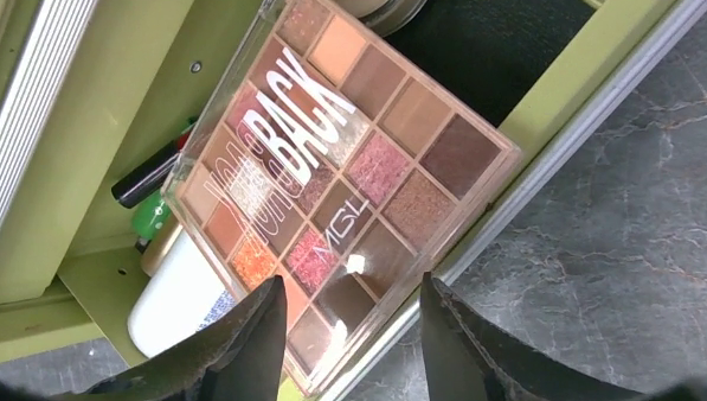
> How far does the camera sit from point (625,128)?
~188 millimeters
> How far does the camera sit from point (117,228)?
~262 millimeters
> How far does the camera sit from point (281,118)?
~178 millimeters
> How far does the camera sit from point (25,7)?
~130 millimeters
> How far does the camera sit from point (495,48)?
~204 millimeters
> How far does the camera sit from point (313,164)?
~170 millimeters
